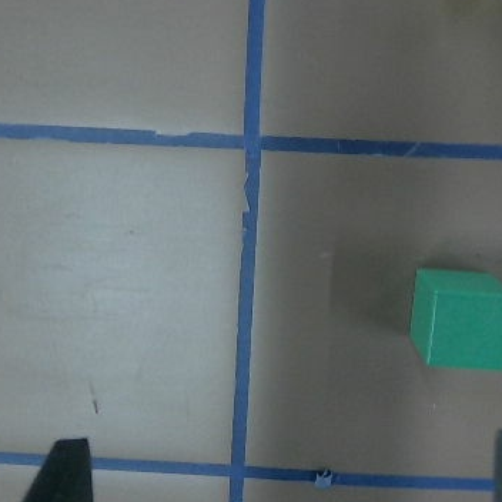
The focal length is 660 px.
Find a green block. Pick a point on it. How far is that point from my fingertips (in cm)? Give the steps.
Where the fingertips would meet: at (287, 448), depth: about 16.0 cm
Green block: at (462, 323), depth: about 40.2 cm
Forward = object depth - fingertip depth = 40.2 - 16.0 = 24.2 cm
Right of the fingertips: about 12.5 cm
Down from the fingertips: about 1.1 cm
Straight-line distance = sqrt(forward^2 + right^2 + down^2) = sqrt(24.2^2 + 12.5^2 + 1.1^2) = 27.3 cm
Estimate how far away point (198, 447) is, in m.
0.474
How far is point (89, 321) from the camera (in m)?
0.458
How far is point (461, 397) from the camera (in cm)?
45.7
